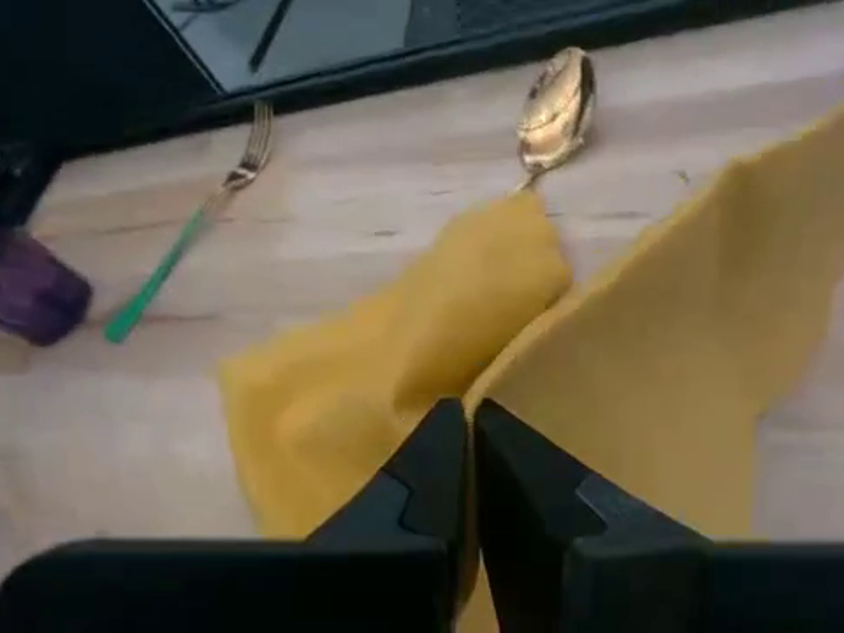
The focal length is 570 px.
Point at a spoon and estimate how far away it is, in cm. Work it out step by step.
Location: (558, 108)
Endpoints: (539, 176), (576, 48)
Span in pixels = √((576 − 539)² + (176 − 48)²) = 133 px
Actual span ≈ 6.9 cm
Distance from the camera = focal length × actual span / span in pixels = 570 × 6.9 / 133 = 29.6 cm
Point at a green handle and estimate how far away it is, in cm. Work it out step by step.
Location: (129, 315)
Endpoints: (110, 339), (205, 213)
Span in pixels = √((205 − 110)² + (339 − 213)²) = 158 px
Actual span ≈ 11.4 cm
Distance from the camera = focal length × actual span / span in pixels = 570 × 11.4 / 158 = 41.1 cm
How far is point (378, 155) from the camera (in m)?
0.38
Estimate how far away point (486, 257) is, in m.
0.27
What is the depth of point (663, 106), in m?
0.30
